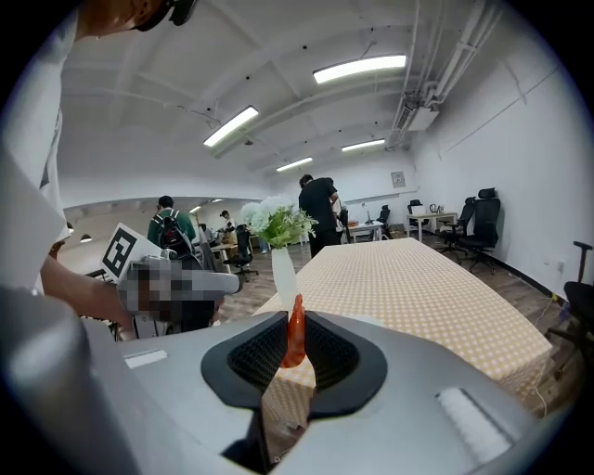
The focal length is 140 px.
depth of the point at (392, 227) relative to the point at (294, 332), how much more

about 14ft

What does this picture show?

It shows a wide-angle view from a gripper at a cloth-covered table with a vase of flowers, in an office-like room with several people.

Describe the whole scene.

A gripper with black jaws is in front of a long table with a checked cloth, and a shiny orange-red object is at its jaws. A white vase of pale flowers stands just beyond it. Behind are people, desks and black office chairs in a white-walled room with long ceiling lights.

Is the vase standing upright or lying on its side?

Standing upright

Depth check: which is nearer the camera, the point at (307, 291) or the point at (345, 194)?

the point at (307, 291)

